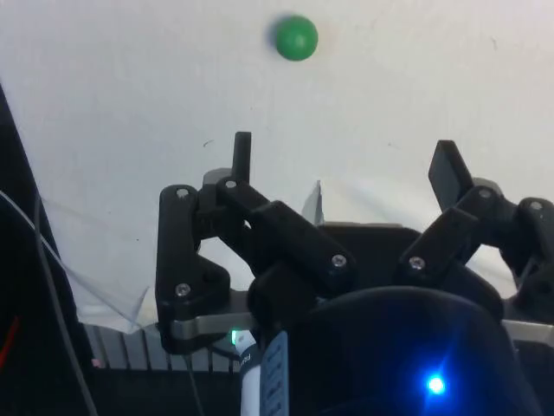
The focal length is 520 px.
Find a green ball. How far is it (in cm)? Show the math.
Location: (297, 32)
Edge pixels: (276, 38), (318, 38)
Apparent span = 318 - 276 = 42 px
True span: about 4.1 cm
Distance = focal length * true span / apparent span = 520 * 4.1 / 42 = 50.8 cm
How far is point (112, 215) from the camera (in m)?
0.742
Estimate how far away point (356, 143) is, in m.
0.650
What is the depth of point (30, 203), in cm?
73.2
